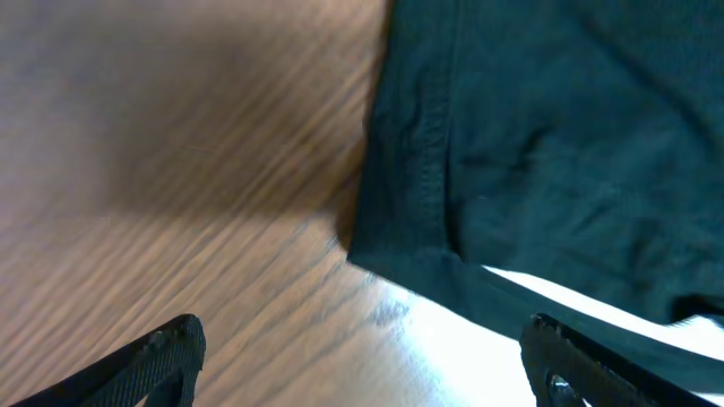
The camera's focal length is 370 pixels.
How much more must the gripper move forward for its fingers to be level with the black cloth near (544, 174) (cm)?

8.6 centimeters

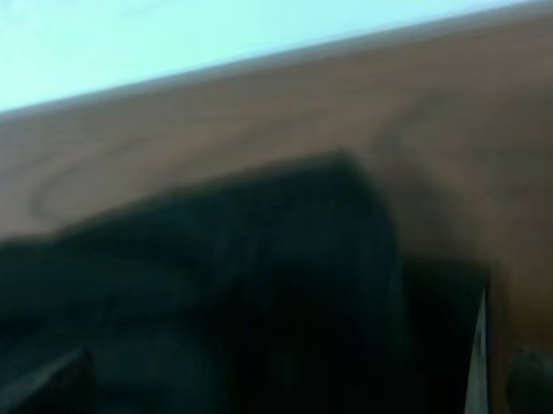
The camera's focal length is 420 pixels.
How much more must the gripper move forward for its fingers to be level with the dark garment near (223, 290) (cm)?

10.1 centimeters

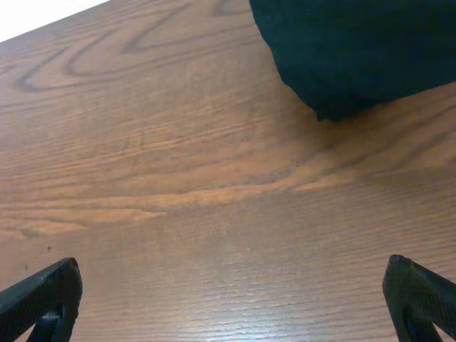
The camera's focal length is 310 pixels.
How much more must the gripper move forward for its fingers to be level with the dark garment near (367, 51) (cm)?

24.0 centimeters

